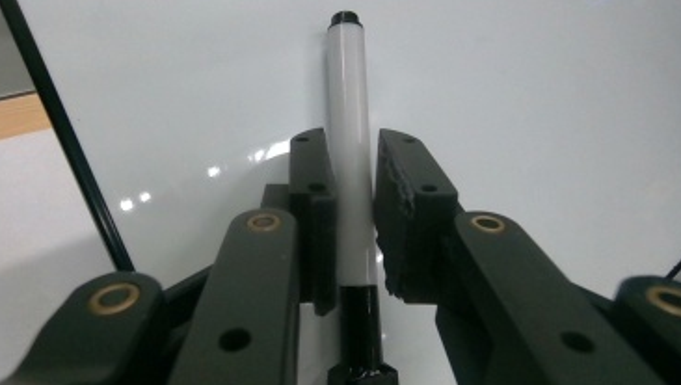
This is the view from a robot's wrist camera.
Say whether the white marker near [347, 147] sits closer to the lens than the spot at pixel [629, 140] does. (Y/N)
Y

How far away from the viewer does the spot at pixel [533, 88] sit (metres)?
around 0.165 m

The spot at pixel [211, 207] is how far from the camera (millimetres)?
around 102 mm

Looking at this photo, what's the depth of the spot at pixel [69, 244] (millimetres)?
around 203 mm

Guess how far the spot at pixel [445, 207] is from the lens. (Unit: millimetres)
around 82 mm

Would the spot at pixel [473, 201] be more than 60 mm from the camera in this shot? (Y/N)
Y

